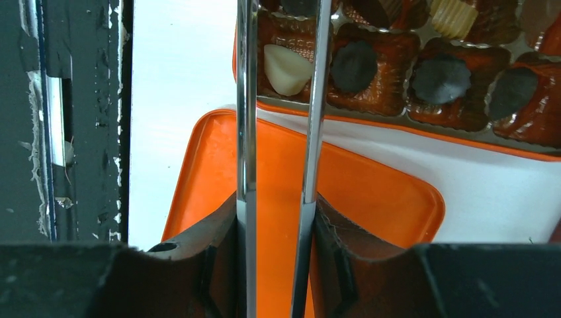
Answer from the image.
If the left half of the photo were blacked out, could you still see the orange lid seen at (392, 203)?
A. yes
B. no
A. yes
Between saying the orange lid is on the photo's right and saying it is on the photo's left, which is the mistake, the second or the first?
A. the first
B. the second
B. the second
